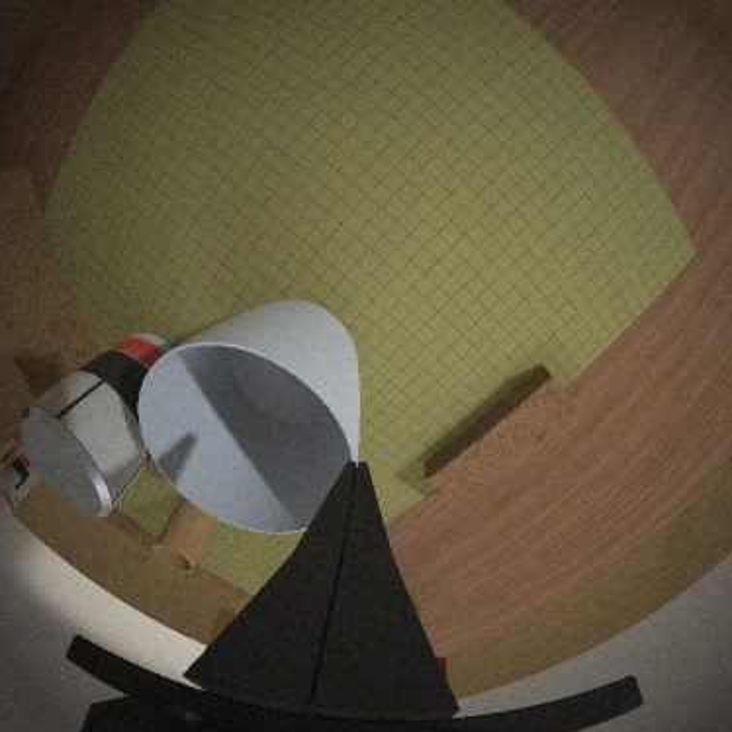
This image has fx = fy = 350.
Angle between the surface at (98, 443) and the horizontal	90 degrees
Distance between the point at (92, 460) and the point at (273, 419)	118 mm
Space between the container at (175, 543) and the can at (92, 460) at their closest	76 mm
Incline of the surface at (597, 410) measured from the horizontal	0 degrees
